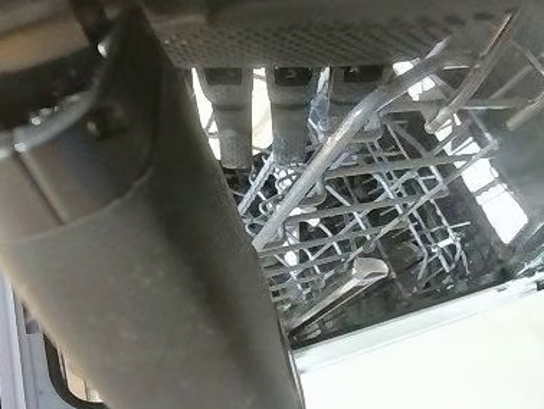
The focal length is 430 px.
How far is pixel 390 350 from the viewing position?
42.3 cm

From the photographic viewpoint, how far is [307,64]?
0.087m

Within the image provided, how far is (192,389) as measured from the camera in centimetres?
7.7

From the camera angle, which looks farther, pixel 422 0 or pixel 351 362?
pixel 351 362

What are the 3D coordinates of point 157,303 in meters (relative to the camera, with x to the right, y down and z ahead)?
(-0.017, 0.015, 0.063)

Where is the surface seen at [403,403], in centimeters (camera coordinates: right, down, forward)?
(12.0, 18.2, 38.6)

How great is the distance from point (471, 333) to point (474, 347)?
21 mm

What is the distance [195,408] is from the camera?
0.265ft

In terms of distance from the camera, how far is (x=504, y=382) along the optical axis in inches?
18.53

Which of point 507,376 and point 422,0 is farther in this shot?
point 507,376

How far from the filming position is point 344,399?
1.181 feet

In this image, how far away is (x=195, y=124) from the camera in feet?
0.206

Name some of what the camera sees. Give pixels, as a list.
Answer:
- wires (373, 202)

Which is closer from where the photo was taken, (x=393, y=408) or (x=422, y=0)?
(x=422, y=0)

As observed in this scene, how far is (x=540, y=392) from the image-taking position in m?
0.487

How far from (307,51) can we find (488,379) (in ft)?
1.612

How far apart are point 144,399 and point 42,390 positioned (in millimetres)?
239

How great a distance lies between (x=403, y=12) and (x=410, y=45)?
1.1 cm
